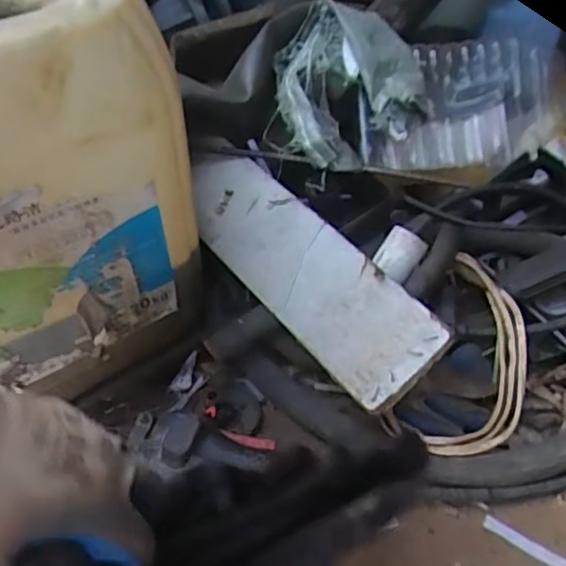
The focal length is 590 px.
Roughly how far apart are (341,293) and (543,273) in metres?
0.211

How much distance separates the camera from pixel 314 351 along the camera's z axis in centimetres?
51.9

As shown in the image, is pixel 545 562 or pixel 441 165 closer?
pixel 545 562

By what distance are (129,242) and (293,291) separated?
0.154 metres

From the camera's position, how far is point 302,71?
1.864 ft

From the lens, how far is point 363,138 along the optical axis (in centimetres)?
65.9

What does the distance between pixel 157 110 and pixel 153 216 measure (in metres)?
0.094

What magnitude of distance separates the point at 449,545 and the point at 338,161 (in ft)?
1.166

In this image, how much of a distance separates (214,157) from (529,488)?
44.3cm

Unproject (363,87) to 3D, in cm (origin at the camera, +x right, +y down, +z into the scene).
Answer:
(8.3, -20.1, 60.7)

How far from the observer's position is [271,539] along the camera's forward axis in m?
0.356

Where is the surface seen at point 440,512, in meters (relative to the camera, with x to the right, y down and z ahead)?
(0.137, 0.200, 0.517)

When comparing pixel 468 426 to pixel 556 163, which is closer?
pixel 468 426

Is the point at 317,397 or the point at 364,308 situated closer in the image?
the point at 364,308

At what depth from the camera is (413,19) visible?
0.634m

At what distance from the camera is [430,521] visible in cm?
51.4

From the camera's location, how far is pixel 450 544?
19.79 inches

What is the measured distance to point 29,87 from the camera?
1.205 ft

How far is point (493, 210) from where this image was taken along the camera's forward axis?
0.663m

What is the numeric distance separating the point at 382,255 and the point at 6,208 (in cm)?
32.6

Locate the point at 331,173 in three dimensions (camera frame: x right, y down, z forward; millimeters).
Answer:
(49, -110, 593)

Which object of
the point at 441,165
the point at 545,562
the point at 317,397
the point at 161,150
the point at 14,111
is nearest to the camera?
the point at 14,111

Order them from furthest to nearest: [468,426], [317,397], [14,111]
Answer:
[317,397] → [468,426] → [14,111]
